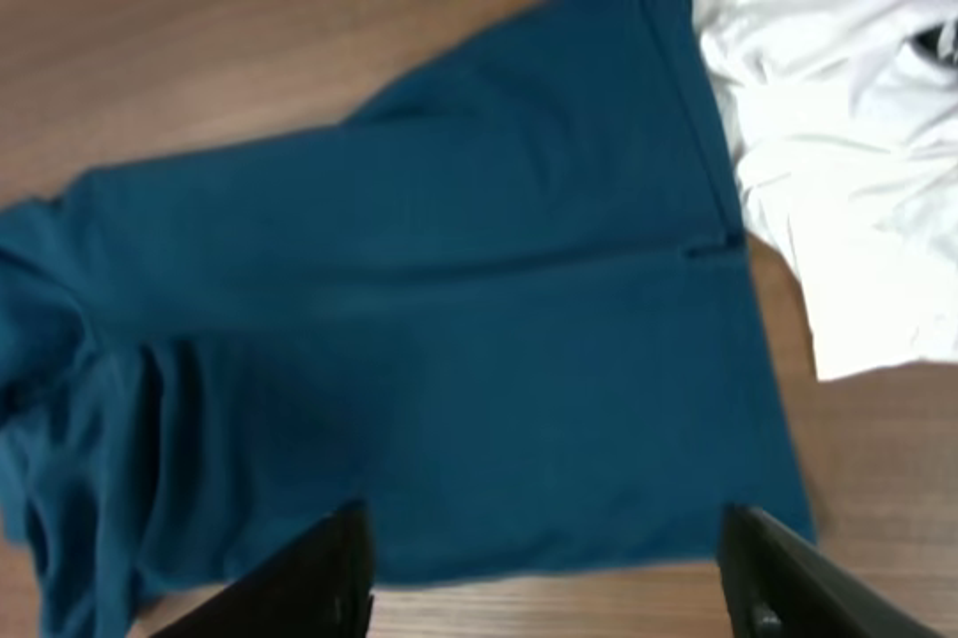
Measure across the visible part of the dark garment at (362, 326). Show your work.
Physical size: about 32.1 cm
Edges: (319, 129), (420, 584)
Size in pixels = sqrt((420 - 319)^2 + (584 - 129)^2) = 466 px
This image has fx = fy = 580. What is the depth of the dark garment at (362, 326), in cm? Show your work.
Distance = focal length * physical size / size in pixels = 580 * 32.1 / 466 = 40.0 cm
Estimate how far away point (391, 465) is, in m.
0.402
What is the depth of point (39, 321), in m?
0.443
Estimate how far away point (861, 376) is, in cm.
31.9
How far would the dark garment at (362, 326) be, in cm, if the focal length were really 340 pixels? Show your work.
Distance = focal length * physical size / size in pixels = 340 * 32.1 / 466 = 23.4 cm
